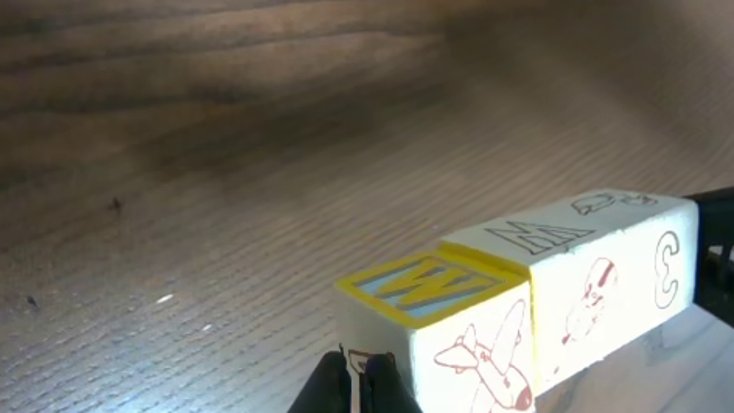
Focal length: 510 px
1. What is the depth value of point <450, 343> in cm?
8.8 cm
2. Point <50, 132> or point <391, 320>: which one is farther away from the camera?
point <50, 132>
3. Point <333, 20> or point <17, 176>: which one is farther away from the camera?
point <333, 20>
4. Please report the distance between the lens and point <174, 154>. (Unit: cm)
17.5 cm
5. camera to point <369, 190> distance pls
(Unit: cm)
21.2 cm
